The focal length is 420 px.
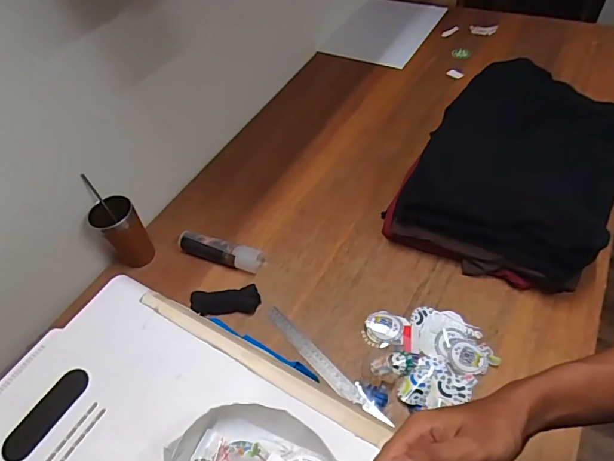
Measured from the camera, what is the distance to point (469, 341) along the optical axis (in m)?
0.724

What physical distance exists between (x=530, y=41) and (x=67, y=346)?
5.004ft

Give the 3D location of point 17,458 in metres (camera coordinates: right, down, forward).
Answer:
(-0.349, 0.275, 0.509)

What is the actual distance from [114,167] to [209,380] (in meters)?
0.733

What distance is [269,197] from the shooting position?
1026mm

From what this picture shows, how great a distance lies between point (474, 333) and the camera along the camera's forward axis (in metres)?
0.734

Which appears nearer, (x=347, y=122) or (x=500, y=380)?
(x=500, y=380)

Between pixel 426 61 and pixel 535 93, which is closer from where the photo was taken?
pixel 535 93

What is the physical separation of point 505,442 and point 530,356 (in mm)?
449

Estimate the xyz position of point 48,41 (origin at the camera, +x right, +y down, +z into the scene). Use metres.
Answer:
(-0.506, -0.370, 0.829)

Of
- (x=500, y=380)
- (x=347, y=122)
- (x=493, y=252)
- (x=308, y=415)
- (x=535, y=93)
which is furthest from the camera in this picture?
(x=347, y=122)

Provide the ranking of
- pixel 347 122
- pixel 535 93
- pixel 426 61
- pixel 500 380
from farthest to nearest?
pixel 426 61, pixel 347 122, pixel 535 93, pixel 500 380

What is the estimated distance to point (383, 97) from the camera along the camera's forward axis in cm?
118.1

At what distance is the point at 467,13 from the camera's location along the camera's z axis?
1444 mm

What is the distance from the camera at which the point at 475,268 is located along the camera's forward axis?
799 mm

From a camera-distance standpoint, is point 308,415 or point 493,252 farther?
point 493,252

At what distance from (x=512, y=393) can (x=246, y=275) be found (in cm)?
57.0

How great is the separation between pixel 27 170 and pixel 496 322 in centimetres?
86.2

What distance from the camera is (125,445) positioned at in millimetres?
513

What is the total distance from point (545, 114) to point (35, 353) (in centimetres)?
108.3

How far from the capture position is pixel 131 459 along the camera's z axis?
1.648 feet

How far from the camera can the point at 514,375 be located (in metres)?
0.686

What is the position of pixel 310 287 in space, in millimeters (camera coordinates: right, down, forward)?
(7, 110, 815)
